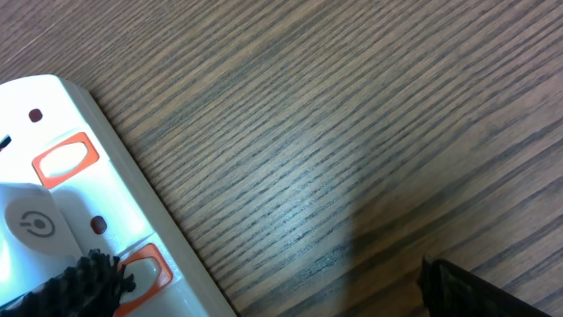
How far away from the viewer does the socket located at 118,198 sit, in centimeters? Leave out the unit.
11.3
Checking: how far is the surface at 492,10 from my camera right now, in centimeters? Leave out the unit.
11.9
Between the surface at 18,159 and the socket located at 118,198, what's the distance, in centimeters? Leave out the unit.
4.5
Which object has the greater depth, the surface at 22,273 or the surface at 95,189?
surface at 95,189
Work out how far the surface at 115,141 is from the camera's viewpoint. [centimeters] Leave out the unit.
13.3
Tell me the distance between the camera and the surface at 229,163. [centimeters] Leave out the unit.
12.8
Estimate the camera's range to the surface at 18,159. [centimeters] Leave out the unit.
11.8
